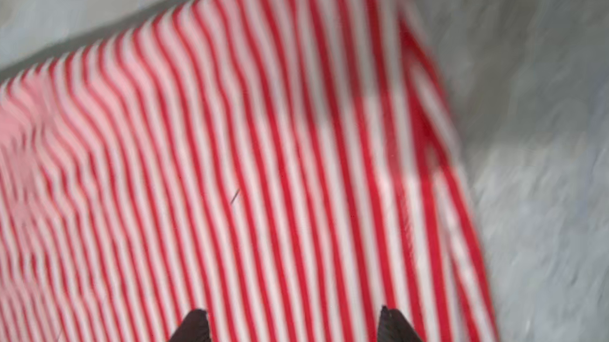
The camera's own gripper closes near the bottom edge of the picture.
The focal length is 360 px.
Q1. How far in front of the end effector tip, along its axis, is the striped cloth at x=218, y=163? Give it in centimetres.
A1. 6.4

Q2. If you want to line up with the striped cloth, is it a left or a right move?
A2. left

